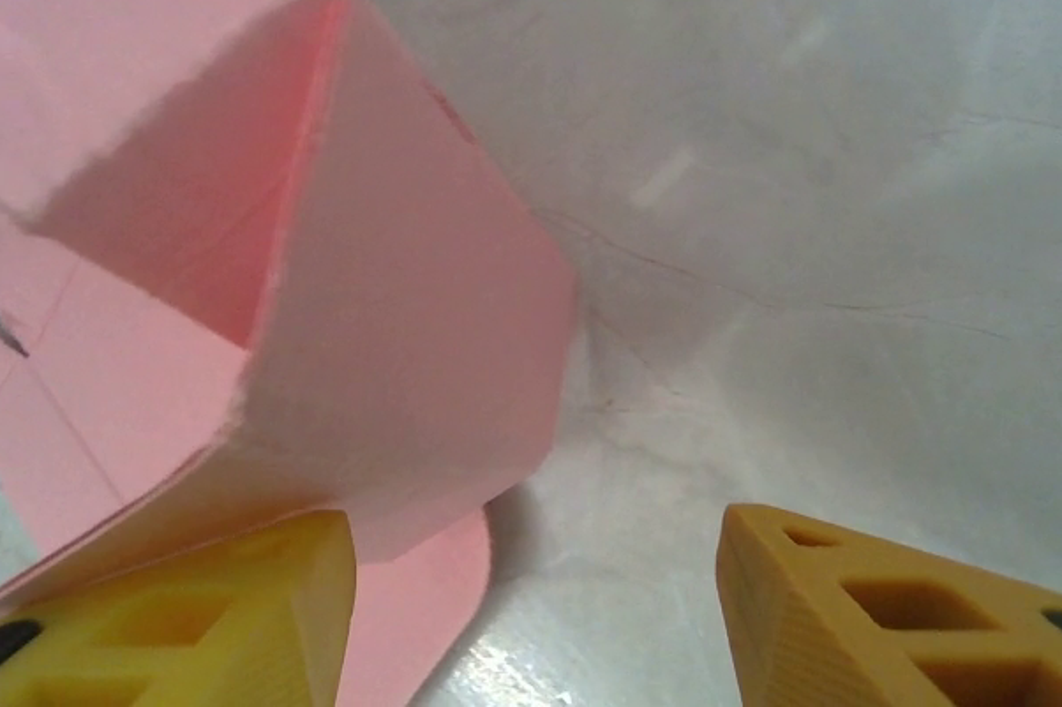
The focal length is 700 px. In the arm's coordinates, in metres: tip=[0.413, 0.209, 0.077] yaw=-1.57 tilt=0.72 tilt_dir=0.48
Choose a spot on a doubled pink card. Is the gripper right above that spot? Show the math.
Doubled pink card: at (281, 300)
Spot straight below the gripper: (640, 490)
Error right in the picture ≈ -0.011 m
Error up in the picture ≈ 0.029 m
Picture right, in the arm's axes = (cos(yaw), sin(yaw)) = (cos(-1.57), sin(-1.57)) = (0.001, -1.000)
Picture up, in the arm's axes = (-sin(yaw), cos(yaw)) = (1.000, 0.001)
Move = error right × picture right + error up × picture up = -0.011 × (0.001, -1.000) + 0.029 × (1.000, 0.001) = (0.029, 0.011) m
Target = tip + move = (0.413, 0.209) + (0.029, 0.011) = (0.442, 0.220) m
Length of the move = √(0.029² + 0.011²) = 0.031 m
Lined up (within 0.02 m)? 0.031 ≥ 0.02, so no
